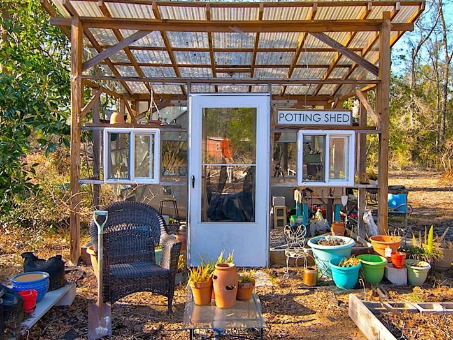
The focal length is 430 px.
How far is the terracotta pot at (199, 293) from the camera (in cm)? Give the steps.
Opposite edges: (201, 281), (201, 306)
Actual size ≈ 18.9 cm
Size in pixels = 306 − 281 = 25 px
Distance = focal length × actual size / size in pixels = 430 × 18.9 / 25 = 325.1 cm
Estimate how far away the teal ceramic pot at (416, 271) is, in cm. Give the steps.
Opposite edges: (418, 260), (418, 286)
Actual size ≈ 29.0 cm
Size in pixels = 286 − 260 = 26 px
Distance = focal length × actual size / size in pixels = 430 × 29.0 / 26 = 479.6 cm
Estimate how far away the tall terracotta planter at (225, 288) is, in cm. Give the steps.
Opposite edges: (225, 263), (225, 308)
Actual size ≈ 34.5 cm
Size in pixels = 308 − 263 = 45 px
Distance = focal length × actual size / size in pixels = 430 × 34.5 / 45 = 329.7 cm
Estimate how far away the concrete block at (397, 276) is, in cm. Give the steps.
Opposite edges: (384, 275), (407, 275)
Actual size ≈ 25.7 cm
Size in pixels = 407 − 384 = 23 px
Distance = focal length × actual size / size in pixels = 430 × 25.7 / 23 = 480.5 cm
